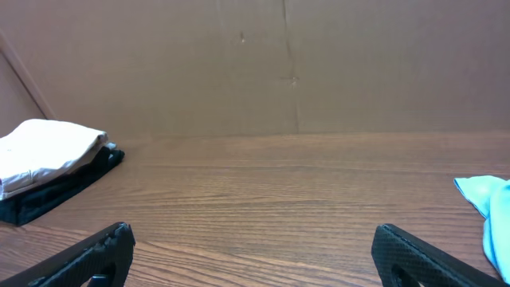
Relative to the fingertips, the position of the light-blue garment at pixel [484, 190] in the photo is higher.
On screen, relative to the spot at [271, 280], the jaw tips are higher.
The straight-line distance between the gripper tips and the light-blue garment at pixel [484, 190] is 41.1cm.
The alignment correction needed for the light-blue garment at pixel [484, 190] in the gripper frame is 31.7cm to the right and 13.5cm down.
